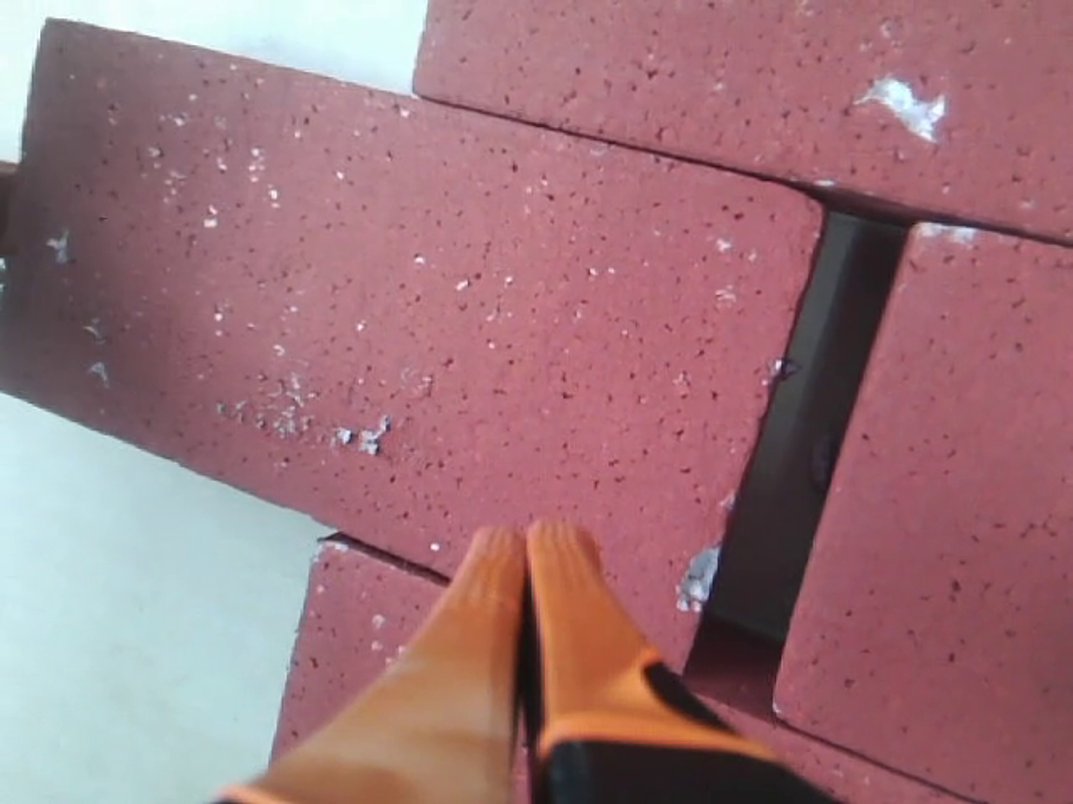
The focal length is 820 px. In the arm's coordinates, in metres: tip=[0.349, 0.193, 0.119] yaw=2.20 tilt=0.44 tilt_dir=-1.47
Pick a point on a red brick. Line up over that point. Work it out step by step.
Red brick: pixel (560, 310)
Spot straight below the gripper: (660, 455)
Error right in the picture ≈ -0.027 m
Error up in the picture ≈ 0.034 m
Picture right, in the arm's axes = (cos(yaw), sin(yaw)) = (cos(2.20), sin(2.20)) = (-0.589, 0.808)
Picture up, in the arm's axes = (-sin(yaw), cos(yaw)) = (-0.808, -0.589)
Move = error right × picture right + error up × picture up = -0.027 × (-0.589, 0.808) + 0.034 × (-0.808, -0.589) = (-0.012, -0.042) m
Goal = tip + move = (0.349, 0.193) + (-0.012, -0.042) = (0.337, 0.151) m
Length of the move = √((-0.012)² + (-0.042)²) = 0.044 m
Lined up before moving (within 0.02 m)? 0.044 ≥ 0.02, so no
